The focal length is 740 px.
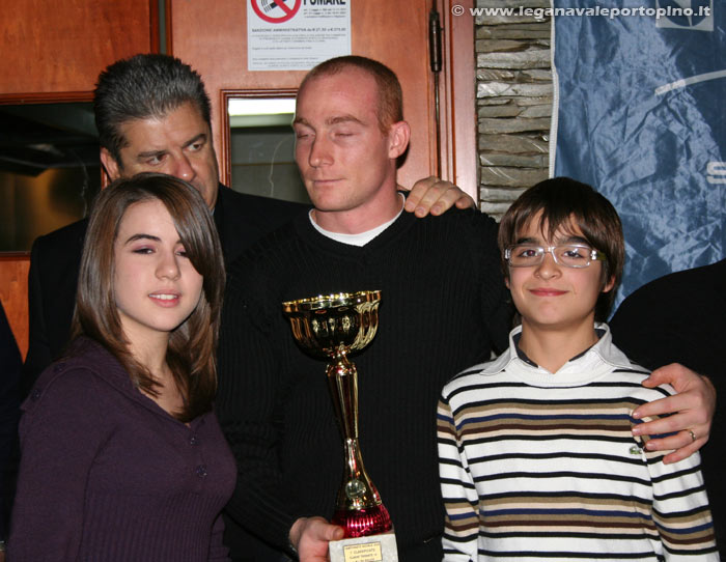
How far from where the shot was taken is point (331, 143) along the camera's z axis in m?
1.91

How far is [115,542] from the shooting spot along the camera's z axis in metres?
1.54

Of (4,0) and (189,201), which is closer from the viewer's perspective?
(189,201)

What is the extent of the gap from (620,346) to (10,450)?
5.61 ft

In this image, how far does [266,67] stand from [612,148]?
4.37 ft

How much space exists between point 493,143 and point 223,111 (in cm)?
103

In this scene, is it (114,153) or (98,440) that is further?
(114,153)

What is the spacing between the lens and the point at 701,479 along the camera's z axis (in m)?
1.64

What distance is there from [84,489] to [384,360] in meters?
0.76

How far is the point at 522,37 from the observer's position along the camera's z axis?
274 cm

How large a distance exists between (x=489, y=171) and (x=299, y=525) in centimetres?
156

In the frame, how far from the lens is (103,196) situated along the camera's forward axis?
1789 mm

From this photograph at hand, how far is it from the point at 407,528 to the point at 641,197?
1.60 m

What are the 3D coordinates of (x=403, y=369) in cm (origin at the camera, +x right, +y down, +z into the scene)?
(10, 22, 187)

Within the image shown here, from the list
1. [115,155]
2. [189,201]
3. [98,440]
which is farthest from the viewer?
[115,155]

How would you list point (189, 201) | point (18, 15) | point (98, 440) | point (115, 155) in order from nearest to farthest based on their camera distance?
1. point (98, 440)
2. point (189, 201)
3. point (115, 155)
4. point (18, 15)

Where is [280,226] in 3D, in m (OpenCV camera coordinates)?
(-0.25, -0.17, 2.26)

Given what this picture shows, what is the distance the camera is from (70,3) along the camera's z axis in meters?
2.82

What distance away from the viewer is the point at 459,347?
192 cm

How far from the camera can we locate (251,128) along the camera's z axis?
2.88m

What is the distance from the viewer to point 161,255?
175cm

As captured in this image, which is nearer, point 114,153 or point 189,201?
point 189,201

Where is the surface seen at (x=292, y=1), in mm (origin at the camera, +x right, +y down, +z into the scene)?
(-264, -1055, 2809)
